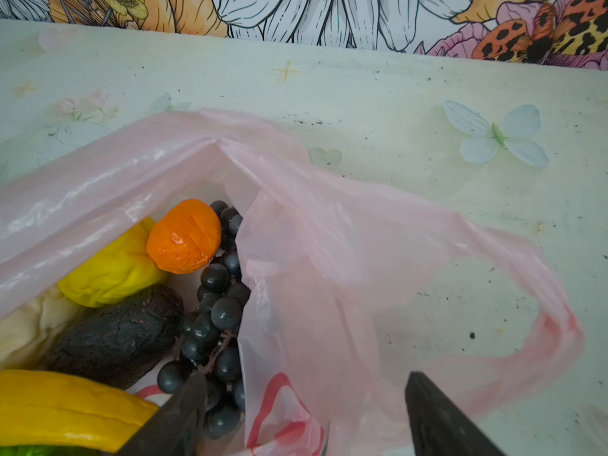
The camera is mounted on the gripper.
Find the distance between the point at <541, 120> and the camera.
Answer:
28.6 cm
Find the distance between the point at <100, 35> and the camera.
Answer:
37.2 cm
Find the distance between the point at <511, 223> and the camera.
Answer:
23.7 cm
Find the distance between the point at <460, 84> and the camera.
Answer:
31.1 cm
